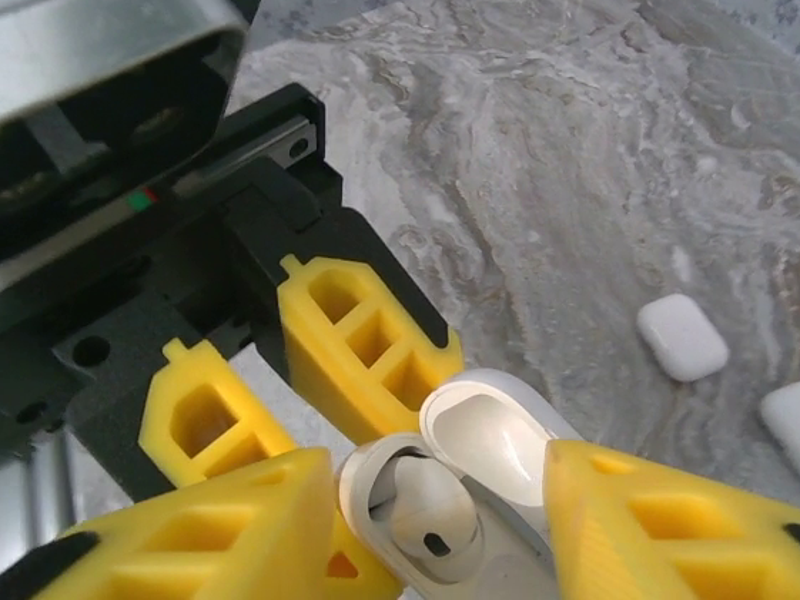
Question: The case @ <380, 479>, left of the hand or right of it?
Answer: left

